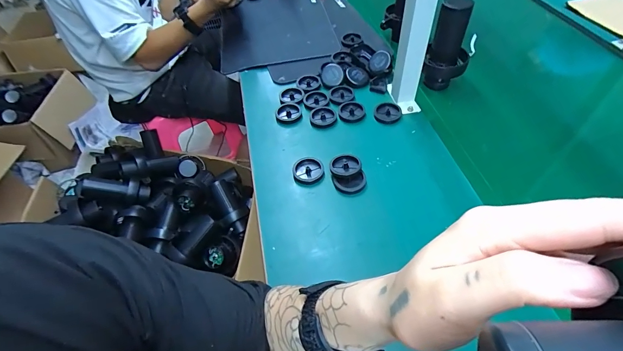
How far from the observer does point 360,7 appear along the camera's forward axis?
1.47 m

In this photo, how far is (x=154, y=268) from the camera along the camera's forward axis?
0.27 m

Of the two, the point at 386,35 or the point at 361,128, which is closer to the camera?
the point at 361,128

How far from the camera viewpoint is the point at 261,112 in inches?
26.29

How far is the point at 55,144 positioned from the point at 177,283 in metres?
1.59

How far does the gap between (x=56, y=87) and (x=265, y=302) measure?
1775 millimetres

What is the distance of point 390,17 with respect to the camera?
0.79 meters

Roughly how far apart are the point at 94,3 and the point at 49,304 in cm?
84.7

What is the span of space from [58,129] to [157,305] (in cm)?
162.5

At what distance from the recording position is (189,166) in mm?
1027

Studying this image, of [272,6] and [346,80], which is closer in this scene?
[346,80]

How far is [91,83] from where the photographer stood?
1880mm

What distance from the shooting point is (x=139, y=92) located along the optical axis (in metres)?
1.00

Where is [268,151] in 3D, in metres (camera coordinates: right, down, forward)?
(-0.080, -0.044, 0.602)

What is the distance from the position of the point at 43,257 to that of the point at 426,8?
576mm

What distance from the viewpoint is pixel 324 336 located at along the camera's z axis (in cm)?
24.8

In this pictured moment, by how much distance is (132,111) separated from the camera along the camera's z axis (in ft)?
3.51

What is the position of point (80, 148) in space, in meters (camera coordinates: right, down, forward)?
(-1.111, -0.132, 1.557)

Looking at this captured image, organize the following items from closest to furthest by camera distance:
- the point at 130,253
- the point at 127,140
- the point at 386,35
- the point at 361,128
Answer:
the point at 130,253
the point at 361,128
the point at 386,35
the point at 127,140

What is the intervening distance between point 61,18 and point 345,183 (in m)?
0.86

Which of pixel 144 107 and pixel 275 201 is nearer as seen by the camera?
pixel 275 201

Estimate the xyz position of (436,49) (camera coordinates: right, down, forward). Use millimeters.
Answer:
(252, -255, 656)

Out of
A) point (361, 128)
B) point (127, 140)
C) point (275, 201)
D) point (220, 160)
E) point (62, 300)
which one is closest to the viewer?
point (62, 300)
